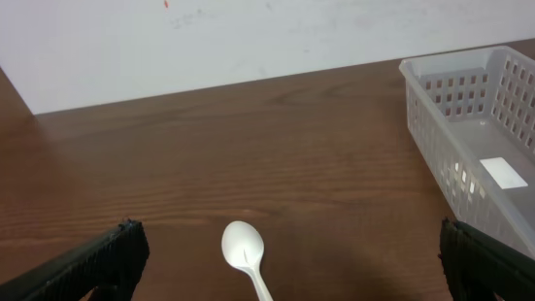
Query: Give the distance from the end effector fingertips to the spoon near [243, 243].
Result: 8.5 inches, roughly.
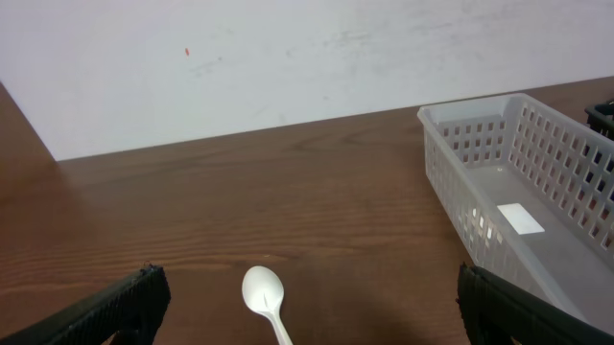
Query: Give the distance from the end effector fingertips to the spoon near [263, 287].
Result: 8.6 inches, roughly.
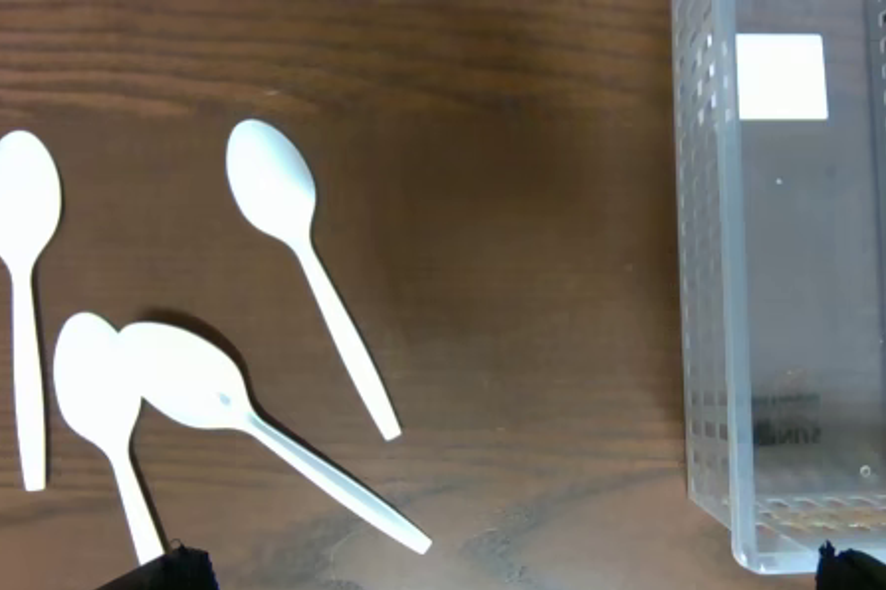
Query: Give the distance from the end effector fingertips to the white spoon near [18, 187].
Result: 12.9 inches, roughly.
